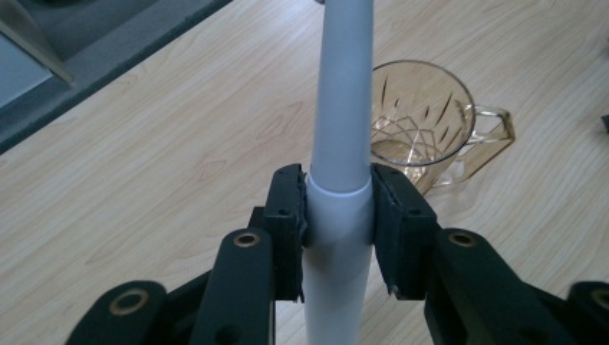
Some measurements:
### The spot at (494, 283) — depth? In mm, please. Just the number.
57

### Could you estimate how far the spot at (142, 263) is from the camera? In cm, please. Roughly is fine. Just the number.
28

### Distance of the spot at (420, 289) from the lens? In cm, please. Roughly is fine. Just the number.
8

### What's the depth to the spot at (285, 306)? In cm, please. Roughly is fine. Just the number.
25

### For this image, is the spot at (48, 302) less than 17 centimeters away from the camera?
No

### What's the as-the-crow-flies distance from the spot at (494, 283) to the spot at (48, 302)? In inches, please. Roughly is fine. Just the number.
14

